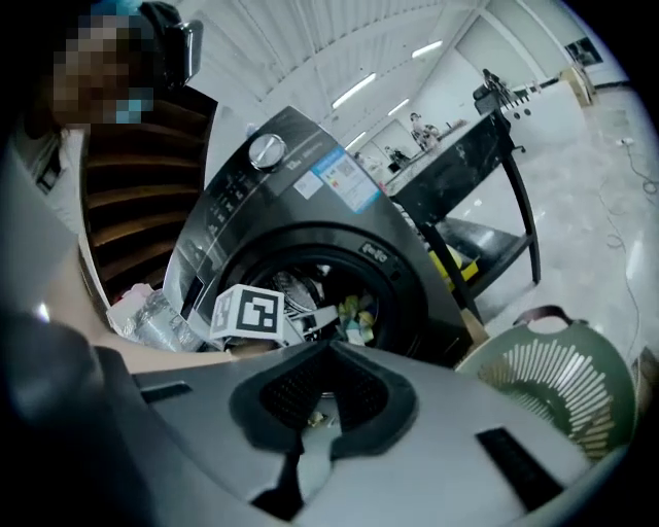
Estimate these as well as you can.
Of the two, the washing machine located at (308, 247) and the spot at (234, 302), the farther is the washing machine located at (308, 247).
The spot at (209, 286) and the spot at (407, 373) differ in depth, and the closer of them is the spot at (407, 373).
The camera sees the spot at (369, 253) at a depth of 281 mm.
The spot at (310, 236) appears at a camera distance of 268 mm.
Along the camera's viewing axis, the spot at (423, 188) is 366 mm out.
